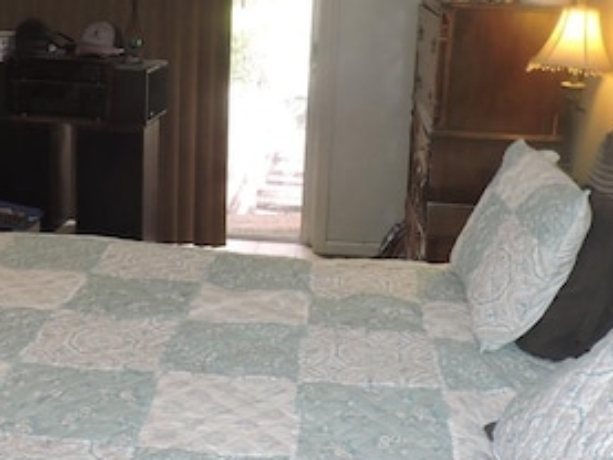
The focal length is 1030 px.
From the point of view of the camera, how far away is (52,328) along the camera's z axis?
224cm

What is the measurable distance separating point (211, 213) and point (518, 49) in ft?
6.39

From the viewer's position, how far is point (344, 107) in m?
4.88

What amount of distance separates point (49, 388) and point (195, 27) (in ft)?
9.99

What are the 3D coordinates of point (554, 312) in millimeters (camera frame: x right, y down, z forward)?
(534, 177, 2254)

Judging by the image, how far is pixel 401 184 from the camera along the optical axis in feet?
16.4

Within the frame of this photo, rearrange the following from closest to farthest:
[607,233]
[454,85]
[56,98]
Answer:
[607,233] < [454,85] < [56,98]

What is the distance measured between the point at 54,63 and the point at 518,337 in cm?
277

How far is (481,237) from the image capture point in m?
2.59

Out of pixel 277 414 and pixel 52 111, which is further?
pixel 52 111

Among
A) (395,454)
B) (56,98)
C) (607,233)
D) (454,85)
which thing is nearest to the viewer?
(395,454)

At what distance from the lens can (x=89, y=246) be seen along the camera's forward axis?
279 centimetres

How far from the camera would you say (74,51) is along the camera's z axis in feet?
14.7

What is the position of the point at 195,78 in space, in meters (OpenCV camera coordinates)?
(-0.52, -0.71, 4.80)

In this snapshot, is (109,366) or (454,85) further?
(454,85)

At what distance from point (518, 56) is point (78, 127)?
75.8 inches

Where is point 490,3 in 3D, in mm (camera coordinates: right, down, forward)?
(628, -777, 3511)

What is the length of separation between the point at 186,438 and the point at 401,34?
129 inches

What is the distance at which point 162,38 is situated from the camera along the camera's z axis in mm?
4764

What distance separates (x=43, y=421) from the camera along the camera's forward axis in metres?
1.84

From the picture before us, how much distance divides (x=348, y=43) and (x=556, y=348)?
2.78m

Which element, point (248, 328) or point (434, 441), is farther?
point (248, 328)

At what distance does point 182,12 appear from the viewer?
4.73 m
